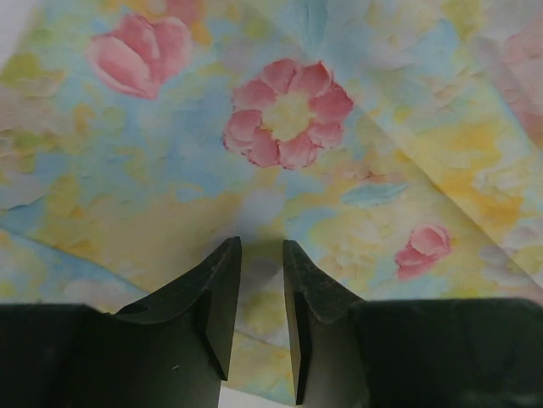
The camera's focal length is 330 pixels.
> Is the gap between the camera and the floral skirt at pixel (288, 119) smaller than 19 cm?
yes
> If you measured from the camera, would the point at (148, 77) or the point at (187, 223) be closer?
the point at (148, 77)
> what depth is the point at (411, 127) at
Answer in centimeters.
about 14.4 cm
